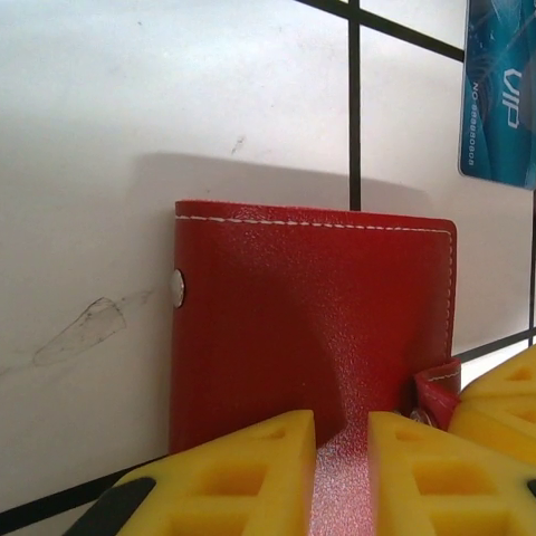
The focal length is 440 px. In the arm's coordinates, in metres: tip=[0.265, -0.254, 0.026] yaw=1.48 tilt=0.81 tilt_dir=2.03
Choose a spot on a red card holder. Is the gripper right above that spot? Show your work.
Red card holder: pixel (314, 314)
Spot straight below the gripper: (331, 427)
Offset right in the picture: about -0.005 m
Offset up in the picture: about 0.026 m
Picture right, in the arm's axes = (cos(yaw), sin(yaw)) = (cos(1.48), sin(1.48)) = (0.091, 0.996)
Picture up, in the arm's axes = (-sin(yaw), cos(yaw)) = (-0.996, 0.091)
Move = offset right * picture right + offset up * picture up = -0.005 * (0.091, 0.996) + 0.026 * (-0.996, 0.091) = (-0.026, -0.003) m
Target = tip + move = (0.265, -0.254) + (-0.026, -0.003) = (0.239, -0.257) m
Distance to move = sqrt((-0.026)^2 + (-0.003)^2) = 0.026 m
Lined up (within 0.02 m)? 0.026 >= 0.02, so no
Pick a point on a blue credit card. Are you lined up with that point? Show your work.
Blue credit card: pixel (504, 89)
Spot straight below the gripper: (331, 427)
Offset right in the picture: about 0.091 m
Offset up in the picture: about 0.094 m
Picture right, in the arm's axes = (cos(yaw), sin(yaw)) = (cos(1.48), sin(1.48)) = (0.091, 0.996)
Picture up, in the arm's axes = (-sin(yaw), cos(yaw)) = (-0.996, 0.091)
Move = offset right * picture right + offset up * picture up = 0.091 * (0.091, 0.996) + 0.094 * (-0.996, 0.091) = (-0.085, 0.099) m
Target = tip + move = (0.265, -0.254) + (-0.085, 0.099) = (0.180, -0.155) m
Distance to move = sqrt((-0.085)^2 + 0.099^2) = 0.130 m
Lined up (within 0.02 m)? 0.130 >= 0.02, so no
